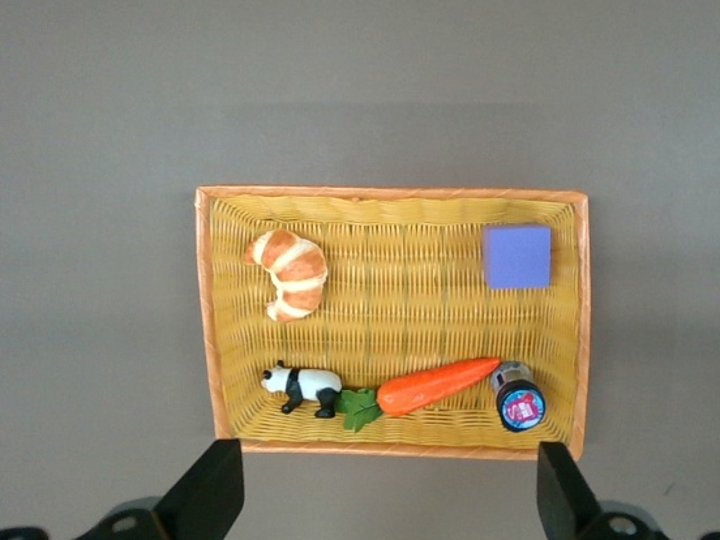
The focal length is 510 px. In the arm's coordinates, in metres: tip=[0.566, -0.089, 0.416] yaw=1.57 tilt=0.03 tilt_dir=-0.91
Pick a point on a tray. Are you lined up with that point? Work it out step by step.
Tray: pixel (407, 307)
Where the gripper would land: (421, 296)
Error right in the picture ~ -0.017 m
Error up in the picture ~ -0.012 m
Picture right, in the arm's axes = (cos(yaw), sin(yaw)) = (cos(1.57), sin(1.57)) = (0.001, 1.000)
Picture up, in the arm's axes = (-sin(yaw), cos(yaw)) = (-1.000, 0.001)
Move = error right * picture right + error up * picture up = -0.017 * (0.001, 1.000) + (-0.012) * (-1.000, 0.001) = (0.012, -0.017) m
Target = tip + move = (0.566, -0.089) + (0.012, -0.017) = (0.578, -0.106) m
Distance to move = sqrt(0.012**2 + (-0.017)**2) = 0.021 m
Lined up (within 0.02 m)? 0.021 >= 0.02, so no
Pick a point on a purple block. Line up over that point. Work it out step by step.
Purple block: pixel (517, 249)
Where the gripper would land: (421, 296)
Error right in the picture ~ 0.097 m
Error up in the picture ~ 0.054 m
Picture right, in the arm's axes = (cos(yaw), sin(yaw)) = (cos(1.57), sin(1.57)) = (0.001, 1.000)
Picture up, in the arm's axes = (-sin(yaw), cos(yaw)) = (-1.000, 0.001)
Move = error right * picture right + error up * picture up = 0.097 * (0.001, 1.000) + 0.054 * (-1.000, 0.001) = (-0.054, 0.097) m
Target = tip + move = (0.566, -0.089) + (-0.054, 0.097) = (0.512, 0.008) m
Distance to move = sqrt((-0.054)**2 + 0.097**2) = 0.111 m
Lined up already (within 0.02 m)? 0.111 >= 0.02, so no
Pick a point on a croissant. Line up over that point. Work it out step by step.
Croissant: pixel (294, 262)
Where the gripper would land: (421, 296)
Error right in the picture ~ -0.131 m
Error up in the picture ~ 0.044 m
Picture right, in the arm's axes = (cos(yaw), sin(yaw)) = (cos(1.57), sin(1.57)) = (0.001, 1.000)
Picture up, in the arm's axes = (-sin(yaw), cos(yaw)) = (-1.000, 0.001)
Move = error right * picture right + error up * picture up = -0.131 * (0.001, 1.000) + 0.044 * (-1.000, 0.001) = (-0.044, -0.131) m
Target = tip + move = (0.566, -0.089) + (-0.044, -0.131) = (0.522, -0.220) m
Distance to move = sqrt((-0.044)**2 + (-0.131)**2) = 0.138 m
Lined up already (within 0.02 m)? 0.138 >= 0.02, so no
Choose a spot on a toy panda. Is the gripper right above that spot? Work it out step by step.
Toy panda: pixel (311, 385)
Where the gripper would land: (421, 296)
Error right in the picture ~ -0.124 m
Error up in the picture ~ -0.094 m
Picture right, in the arm's axes = (cos(yaw), sin(yaw)) = (cos(1.57), sin(1.57)) = (0.001, 1.000)
Picture up, in the arm's axes = (-sin(yaw), cos(yaw)) = (-1.000, 0.001)
Move = error right * picture right + error up * picture up = -0.124 * (0.001, 1.000) + (-0.094) * (-1.000, 0.001) = (0.094, -0.124) m
Target = tip + move = (0.566, -0.089) + (0.094, -0.124) = (0.660, -0.213) m
Distance to move = sqrt(0.094**2 + (-0.124)**2) = 0.156 m
Lined up (within 0.02 m)? 0.156 >= 0.02, so no
